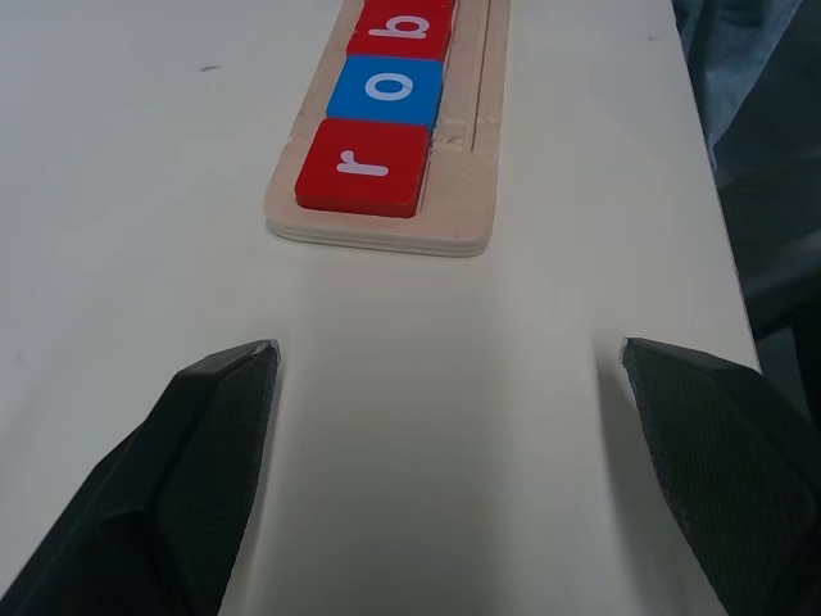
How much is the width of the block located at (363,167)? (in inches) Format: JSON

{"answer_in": 1.3}

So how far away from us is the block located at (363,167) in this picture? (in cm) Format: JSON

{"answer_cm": 13.2}

